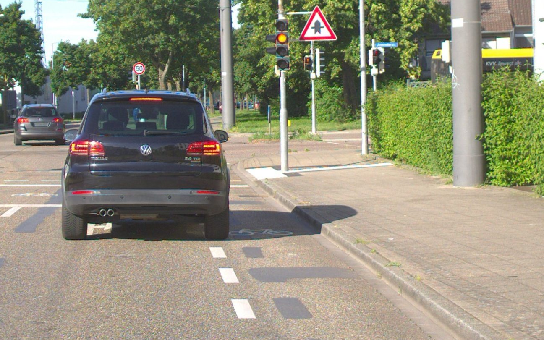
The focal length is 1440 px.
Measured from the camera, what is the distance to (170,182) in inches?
596

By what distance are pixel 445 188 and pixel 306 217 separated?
404 centimetres

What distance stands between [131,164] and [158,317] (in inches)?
198

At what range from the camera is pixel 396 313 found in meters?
10.5

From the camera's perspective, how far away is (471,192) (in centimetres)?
2168

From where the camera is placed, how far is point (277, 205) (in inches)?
869

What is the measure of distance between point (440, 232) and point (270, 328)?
233 inches

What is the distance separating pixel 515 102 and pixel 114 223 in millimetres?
8500

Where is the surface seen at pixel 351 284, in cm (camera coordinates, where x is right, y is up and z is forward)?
(67, -96, 1216)

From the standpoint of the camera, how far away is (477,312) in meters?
9.82

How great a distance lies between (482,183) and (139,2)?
58.0 metres

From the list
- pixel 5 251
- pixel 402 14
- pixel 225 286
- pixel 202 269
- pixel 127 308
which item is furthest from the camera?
pixel 402 14

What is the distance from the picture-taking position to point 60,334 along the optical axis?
956cm

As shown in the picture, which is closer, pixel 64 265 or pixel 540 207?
pixel 64 265

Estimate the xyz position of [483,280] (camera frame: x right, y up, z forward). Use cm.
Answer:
(166, -86, 1136)

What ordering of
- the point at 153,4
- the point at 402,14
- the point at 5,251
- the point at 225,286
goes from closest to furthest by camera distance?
1. the point at 225,286
2. the point at 5,251
3. the point at 402,14
4. the point at 153,4

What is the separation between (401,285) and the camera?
38.9 feet

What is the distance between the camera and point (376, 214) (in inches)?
717

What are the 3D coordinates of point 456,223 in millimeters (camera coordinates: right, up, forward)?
(2096, -600, 16425)

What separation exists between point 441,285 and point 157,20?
6896 cm

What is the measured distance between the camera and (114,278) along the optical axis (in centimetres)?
1233

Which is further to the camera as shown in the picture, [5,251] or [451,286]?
[5,251]

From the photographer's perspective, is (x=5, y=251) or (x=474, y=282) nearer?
(x=474, y=282)
